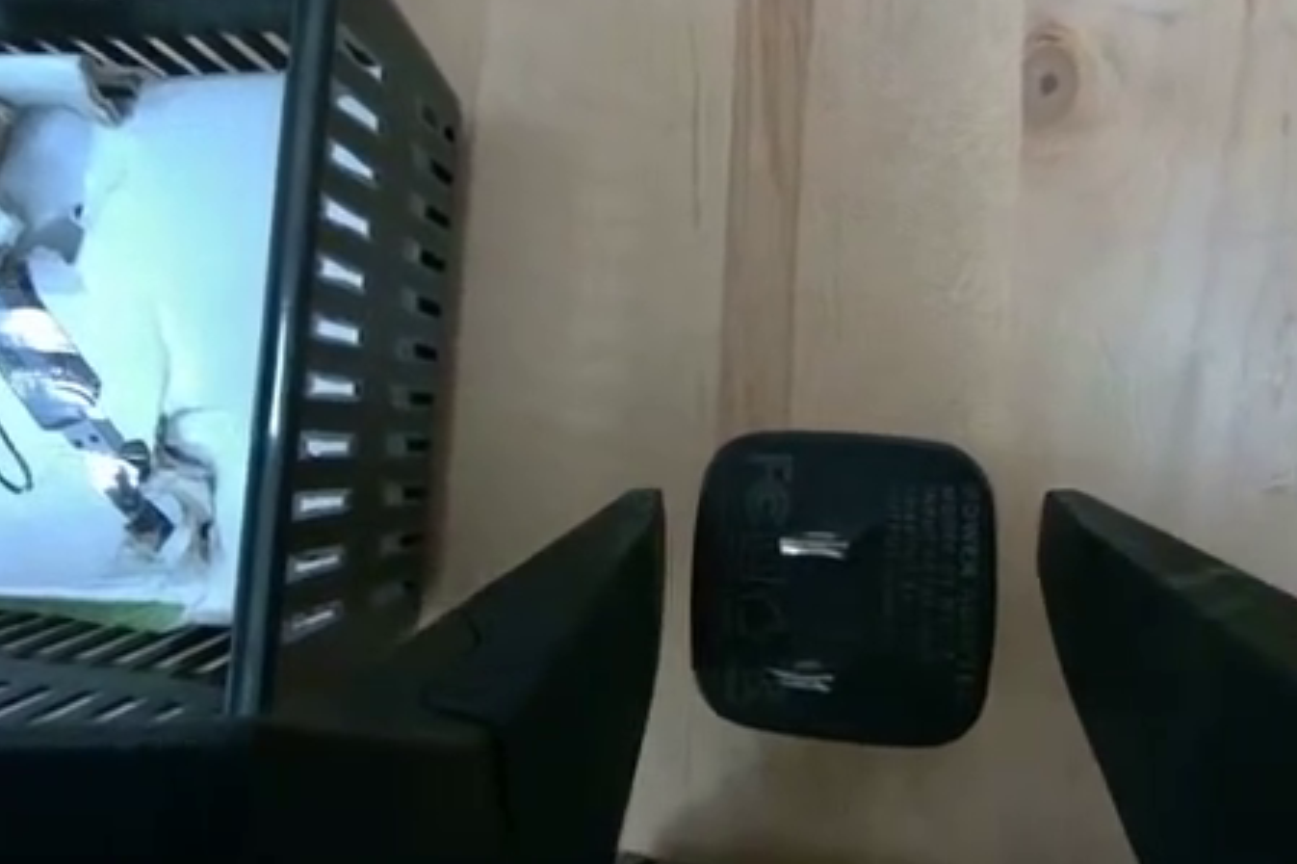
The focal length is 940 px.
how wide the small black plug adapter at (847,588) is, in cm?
3 centimeters
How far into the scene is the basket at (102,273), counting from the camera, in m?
0.14 meters
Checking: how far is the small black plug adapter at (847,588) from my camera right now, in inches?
4 inches
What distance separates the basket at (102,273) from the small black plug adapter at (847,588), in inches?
5 inches
